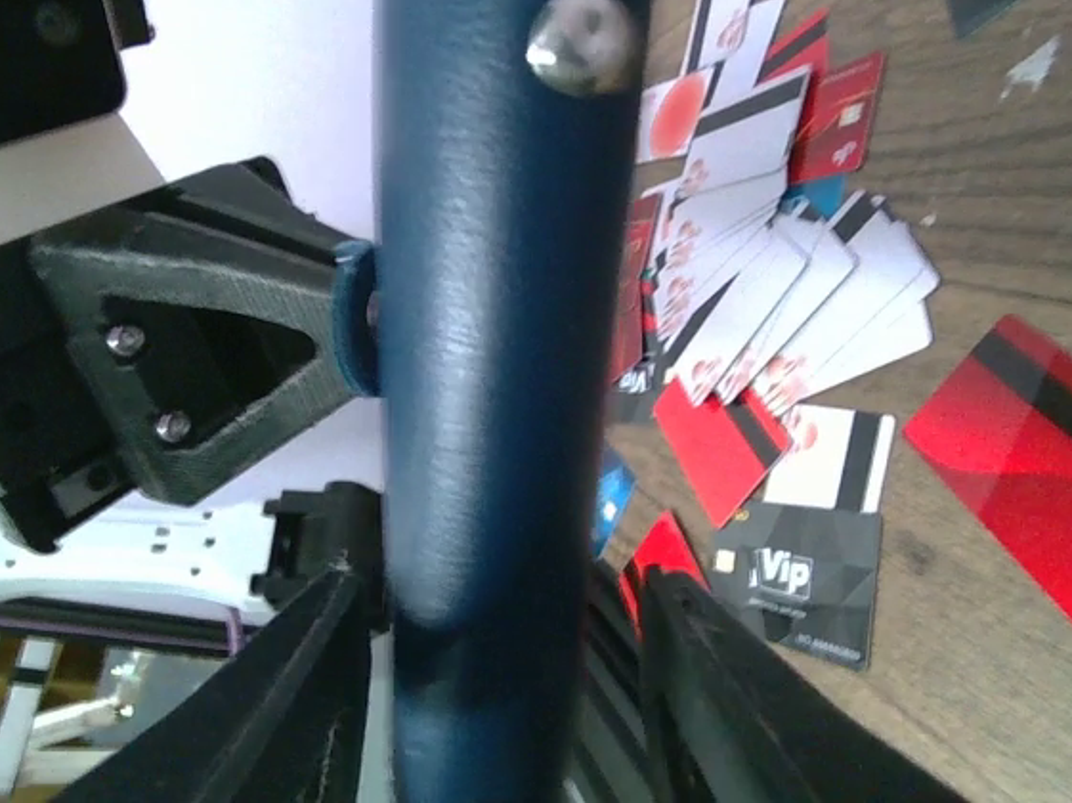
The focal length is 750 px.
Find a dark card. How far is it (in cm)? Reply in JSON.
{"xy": [795, 568], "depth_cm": 28.7}
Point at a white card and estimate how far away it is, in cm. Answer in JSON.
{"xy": [834, 467], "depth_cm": 28.3}
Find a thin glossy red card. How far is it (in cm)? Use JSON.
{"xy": [1013, 431], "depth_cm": 22.6}
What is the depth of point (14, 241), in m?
0.146
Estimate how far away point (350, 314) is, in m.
0.127
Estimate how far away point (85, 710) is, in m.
1.207
